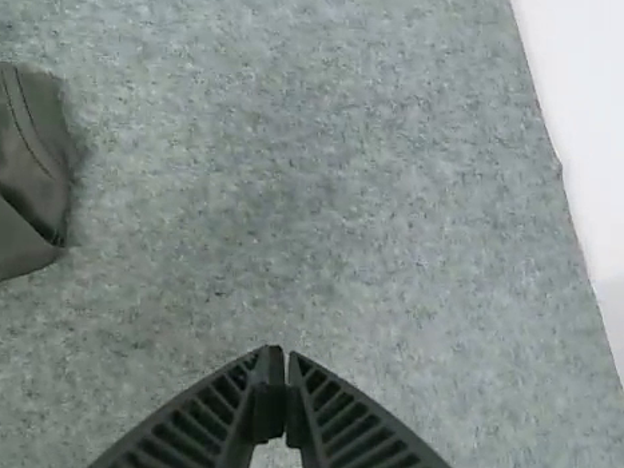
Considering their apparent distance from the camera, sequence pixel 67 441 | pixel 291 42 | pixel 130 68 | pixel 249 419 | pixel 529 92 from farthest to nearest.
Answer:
pixel 529 92
pixel 291 42
pixel 130 68
pixel 67 441
pixel 249 419

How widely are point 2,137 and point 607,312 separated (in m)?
0.45

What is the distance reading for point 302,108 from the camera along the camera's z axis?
1.364 feet

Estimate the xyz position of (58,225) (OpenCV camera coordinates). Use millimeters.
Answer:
(-137, -4, 330)

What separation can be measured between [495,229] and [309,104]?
0.17 m

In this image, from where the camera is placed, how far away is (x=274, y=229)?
383 millimetres

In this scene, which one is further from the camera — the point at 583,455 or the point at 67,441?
the point at 583,455

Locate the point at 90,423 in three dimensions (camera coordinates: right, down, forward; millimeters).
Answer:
(-115, 98, 310)

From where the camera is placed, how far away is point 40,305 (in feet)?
1.04

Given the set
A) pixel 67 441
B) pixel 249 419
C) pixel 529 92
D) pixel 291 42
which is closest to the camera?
pixel 249 419

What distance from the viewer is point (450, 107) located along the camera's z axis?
473mm

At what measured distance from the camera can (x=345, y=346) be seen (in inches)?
15.04

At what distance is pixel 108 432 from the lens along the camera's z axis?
31.2 centimetres

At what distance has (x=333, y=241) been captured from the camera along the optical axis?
398mm

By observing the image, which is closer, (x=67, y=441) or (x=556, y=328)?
(x=67, y=441)

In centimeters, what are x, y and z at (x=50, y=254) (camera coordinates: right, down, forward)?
(-13.9, 1.1, 32.5)

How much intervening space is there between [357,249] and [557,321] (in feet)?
0.59

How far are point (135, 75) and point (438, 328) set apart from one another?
25.6 centimetres

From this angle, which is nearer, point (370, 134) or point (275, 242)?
point (275, 242)

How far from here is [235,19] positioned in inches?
16.23

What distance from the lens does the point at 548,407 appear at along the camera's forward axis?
437mm

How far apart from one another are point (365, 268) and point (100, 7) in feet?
0.75

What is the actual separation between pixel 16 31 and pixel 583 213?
0.42 metres
